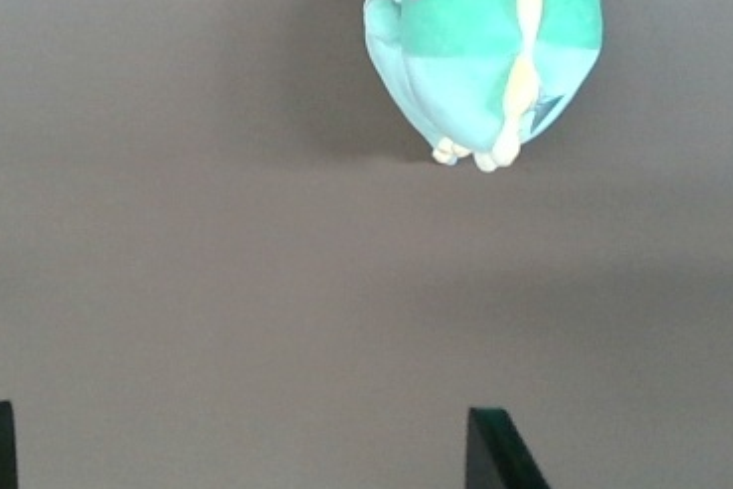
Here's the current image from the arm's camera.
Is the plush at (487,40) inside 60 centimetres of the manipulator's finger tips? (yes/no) Yes
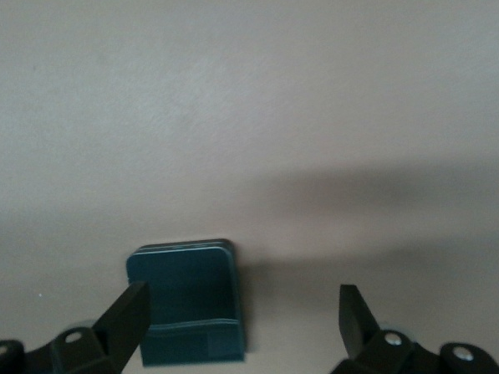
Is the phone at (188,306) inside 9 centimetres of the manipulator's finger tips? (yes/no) Yes
